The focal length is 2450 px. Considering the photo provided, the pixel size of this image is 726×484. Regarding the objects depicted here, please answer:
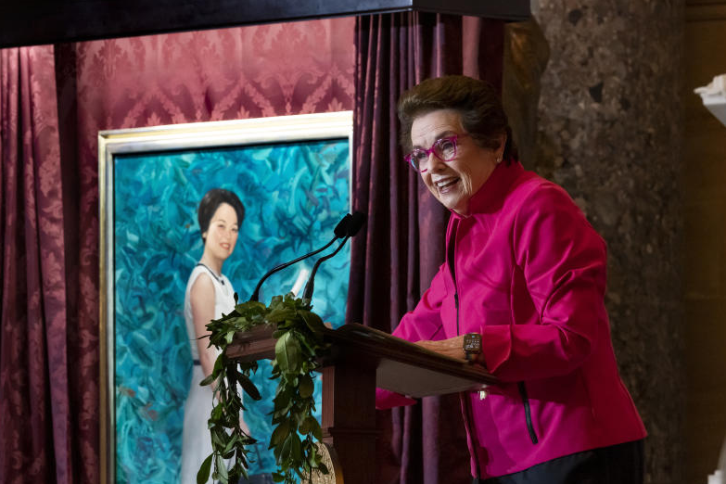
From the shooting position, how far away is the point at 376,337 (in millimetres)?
4565

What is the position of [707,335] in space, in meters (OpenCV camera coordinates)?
(1.54, 0.42, 10.97)

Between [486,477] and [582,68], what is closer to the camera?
[486,477]

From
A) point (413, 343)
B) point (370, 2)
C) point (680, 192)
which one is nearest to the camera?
point (413, 343)

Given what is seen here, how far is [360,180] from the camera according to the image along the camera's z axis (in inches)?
349

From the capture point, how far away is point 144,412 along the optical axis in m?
9.75

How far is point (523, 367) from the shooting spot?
16.0 ft

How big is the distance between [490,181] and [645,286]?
4585 mm

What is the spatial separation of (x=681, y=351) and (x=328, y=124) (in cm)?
219

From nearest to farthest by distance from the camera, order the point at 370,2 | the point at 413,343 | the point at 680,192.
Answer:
the point at 413,343, the point at 370,2, the point at 680,192

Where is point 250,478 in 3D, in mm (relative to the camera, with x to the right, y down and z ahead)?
(-427, 902, 9323)

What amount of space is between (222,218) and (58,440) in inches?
42.7

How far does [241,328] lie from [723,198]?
6401mm

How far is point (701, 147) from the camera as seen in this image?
11.2 m

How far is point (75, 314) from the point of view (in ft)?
32.3

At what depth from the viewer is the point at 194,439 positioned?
9.66m

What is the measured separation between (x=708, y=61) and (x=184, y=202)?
2779 millimetres

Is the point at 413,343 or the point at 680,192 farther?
the point at 680,192

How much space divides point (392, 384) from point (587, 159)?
4587 mm

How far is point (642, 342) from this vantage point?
32.2 feet

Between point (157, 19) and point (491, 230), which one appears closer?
point (491, 230)

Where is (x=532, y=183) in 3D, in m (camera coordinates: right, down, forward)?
(0.37, -0.13, 5.28)

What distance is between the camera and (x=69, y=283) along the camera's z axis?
389 inches
